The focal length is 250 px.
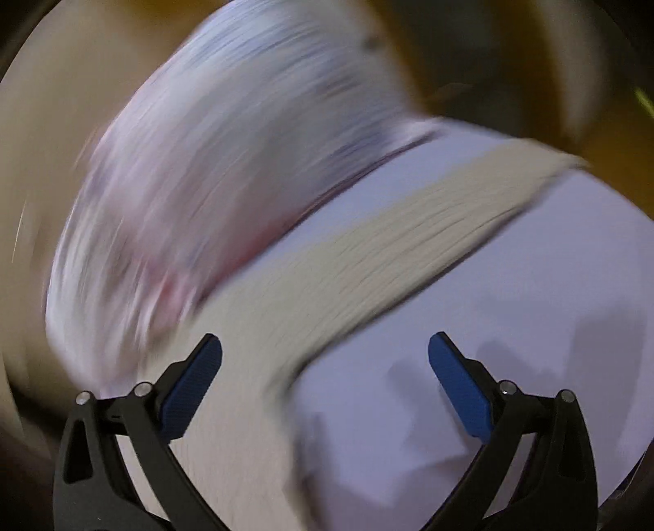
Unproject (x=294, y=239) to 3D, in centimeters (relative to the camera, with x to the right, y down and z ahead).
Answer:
(-3.7, -4.5, 33.4)

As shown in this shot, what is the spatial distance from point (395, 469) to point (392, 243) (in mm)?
202

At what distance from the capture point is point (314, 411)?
19.2cm

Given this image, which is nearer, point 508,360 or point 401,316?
point 508,360

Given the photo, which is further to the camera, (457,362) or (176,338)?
(176,338)

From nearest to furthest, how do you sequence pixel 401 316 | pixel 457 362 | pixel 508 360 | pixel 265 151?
pixel 457 362 → pixel 508 360 → pixel 401 316 → pixel 265 151

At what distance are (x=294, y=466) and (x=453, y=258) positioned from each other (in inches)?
9.00

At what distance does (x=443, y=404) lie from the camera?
14.4 cm

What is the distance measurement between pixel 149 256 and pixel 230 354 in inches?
8.74

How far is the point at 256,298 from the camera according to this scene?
31.3cm

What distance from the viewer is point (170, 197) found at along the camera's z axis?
0.28 m

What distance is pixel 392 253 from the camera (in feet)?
0.78

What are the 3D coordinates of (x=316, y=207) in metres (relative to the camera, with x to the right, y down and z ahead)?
(-0.009, -0.092, 0.350)

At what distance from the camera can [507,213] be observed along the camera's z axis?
0.19 m

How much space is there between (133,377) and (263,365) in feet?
1.30

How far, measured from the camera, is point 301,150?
29.7 centimetres

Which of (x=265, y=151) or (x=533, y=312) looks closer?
(x=533, y=312)

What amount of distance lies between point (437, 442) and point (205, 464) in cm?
26.5

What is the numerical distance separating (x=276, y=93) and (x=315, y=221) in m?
0.18

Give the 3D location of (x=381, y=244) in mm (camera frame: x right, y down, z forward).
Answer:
(60, -28, 250)

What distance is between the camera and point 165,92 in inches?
8.68

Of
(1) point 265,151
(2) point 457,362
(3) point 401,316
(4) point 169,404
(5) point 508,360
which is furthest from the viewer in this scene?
(1) point 265,151

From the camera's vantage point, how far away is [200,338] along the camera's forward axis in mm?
337
